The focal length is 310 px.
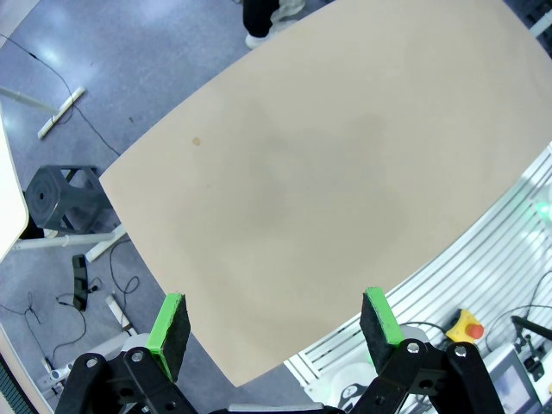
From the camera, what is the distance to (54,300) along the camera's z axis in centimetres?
172.6

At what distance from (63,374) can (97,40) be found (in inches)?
82.48

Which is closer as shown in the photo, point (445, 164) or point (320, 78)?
point (445, 164)

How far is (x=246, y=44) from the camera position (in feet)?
5.184

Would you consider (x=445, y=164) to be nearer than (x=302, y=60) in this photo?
Yes

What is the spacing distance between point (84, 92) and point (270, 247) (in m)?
1.893

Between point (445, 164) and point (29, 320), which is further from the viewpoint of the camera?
point (29, 320)

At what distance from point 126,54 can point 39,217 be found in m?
1.156

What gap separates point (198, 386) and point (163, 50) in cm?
200.6

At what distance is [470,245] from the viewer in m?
0.709

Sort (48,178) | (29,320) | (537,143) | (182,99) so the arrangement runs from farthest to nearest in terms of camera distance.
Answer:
1. (29,320)
2. (182,99)
3. (48,178)
4. (537,143)

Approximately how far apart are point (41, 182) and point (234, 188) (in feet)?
4.189

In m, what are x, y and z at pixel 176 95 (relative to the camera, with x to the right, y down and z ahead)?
(-0.562, -0.665, 1.625)

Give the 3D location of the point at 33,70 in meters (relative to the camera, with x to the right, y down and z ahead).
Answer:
(-2.011, -1.182, 1.830)

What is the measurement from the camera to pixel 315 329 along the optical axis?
24.21 inches

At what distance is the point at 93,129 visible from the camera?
169.9 cm

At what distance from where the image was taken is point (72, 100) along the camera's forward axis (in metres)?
1.700

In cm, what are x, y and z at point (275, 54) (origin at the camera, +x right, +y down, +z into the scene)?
(-0.1, -35.7, 64.5)

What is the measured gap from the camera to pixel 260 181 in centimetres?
64.0

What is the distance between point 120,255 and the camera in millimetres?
1643

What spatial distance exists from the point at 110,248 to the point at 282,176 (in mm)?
1441

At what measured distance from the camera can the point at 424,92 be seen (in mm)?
601

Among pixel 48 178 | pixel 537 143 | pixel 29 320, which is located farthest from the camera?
pixel 29 320
